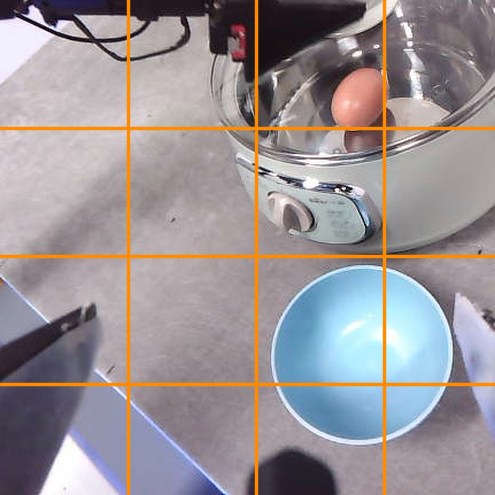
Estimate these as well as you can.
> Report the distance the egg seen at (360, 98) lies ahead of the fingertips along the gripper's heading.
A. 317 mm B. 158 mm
A
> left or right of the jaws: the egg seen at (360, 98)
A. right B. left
A
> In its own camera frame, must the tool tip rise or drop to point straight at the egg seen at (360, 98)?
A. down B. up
B
